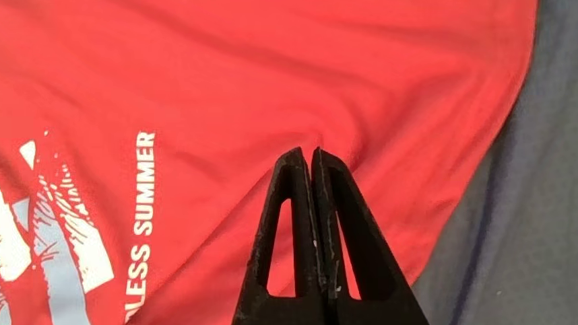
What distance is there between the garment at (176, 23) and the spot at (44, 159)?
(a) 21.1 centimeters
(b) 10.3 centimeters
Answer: b
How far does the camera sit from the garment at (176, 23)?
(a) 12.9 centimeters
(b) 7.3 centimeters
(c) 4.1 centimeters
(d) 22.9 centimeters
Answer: d
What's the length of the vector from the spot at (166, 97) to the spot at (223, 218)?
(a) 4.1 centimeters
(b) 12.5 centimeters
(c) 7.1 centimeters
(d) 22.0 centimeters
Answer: c
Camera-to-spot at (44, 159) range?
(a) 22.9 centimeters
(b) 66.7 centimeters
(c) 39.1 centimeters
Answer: a
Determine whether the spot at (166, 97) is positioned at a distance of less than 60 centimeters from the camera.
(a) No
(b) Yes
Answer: b
